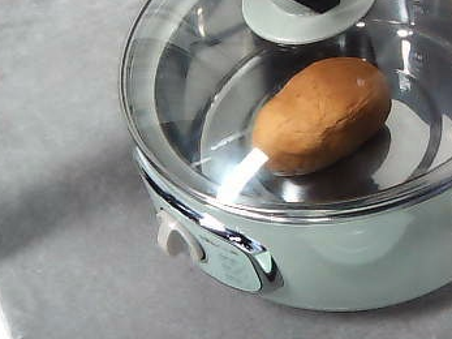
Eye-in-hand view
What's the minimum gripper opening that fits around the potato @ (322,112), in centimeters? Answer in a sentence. For the potato @ (322,112), the width is 8.4 cm.
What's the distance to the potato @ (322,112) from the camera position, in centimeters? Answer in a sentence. The range from the camera to the potato @ (322,112) is 35.3 cm.
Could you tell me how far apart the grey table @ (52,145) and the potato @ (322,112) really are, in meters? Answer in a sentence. In the real scene, the grey table @ (52,145) and the potato @ (322,112) are separated by 0.286 m, point to point.
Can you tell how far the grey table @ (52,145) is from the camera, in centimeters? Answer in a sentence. The camera sees the grey table @ (52,145) at a depth of 55.3 cm.
